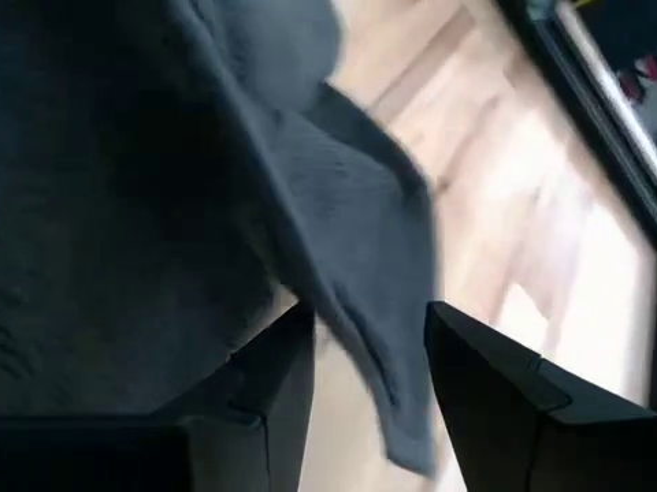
Measured from the fingertips, the towel at <145, 168> is 0.103 m away.
